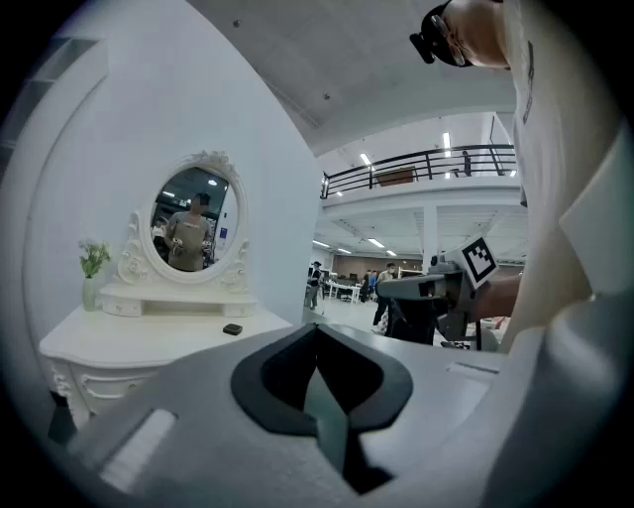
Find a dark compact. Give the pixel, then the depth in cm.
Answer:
(233,330), 51.7 cm

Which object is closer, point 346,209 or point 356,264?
point 346,209

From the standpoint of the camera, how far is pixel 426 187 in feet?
7.388

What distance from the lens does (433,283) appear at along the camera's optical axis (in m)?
0.187

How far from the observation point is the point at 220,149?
0.678 meters

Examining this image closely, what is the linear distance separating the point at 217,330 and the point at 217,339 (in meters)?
0.073

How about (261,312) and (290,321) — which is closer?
(261,312)

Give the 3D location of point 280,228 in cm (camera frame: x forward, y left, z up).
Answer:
(107.0, 26.5, 16.8)

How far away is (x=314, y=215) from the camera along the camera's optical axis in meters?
1.369

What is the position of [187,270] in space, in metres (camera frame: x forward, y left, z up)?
(0.626, 0.665, -0.097)

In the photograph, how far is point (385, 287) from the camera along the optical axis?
0.707 feet

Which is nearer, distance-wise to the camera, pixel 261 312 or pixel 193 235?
pixel 193 235

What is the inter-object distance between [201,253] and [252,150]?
28.55 inches

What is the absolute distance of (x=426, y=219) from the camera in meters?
2.246

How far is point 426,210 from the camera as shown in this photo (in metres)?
2.259

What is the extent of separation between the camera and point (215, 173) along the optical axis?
0.706 meters

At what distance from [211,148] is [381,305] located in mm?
4152

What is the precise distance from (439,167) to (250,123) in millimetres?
3633
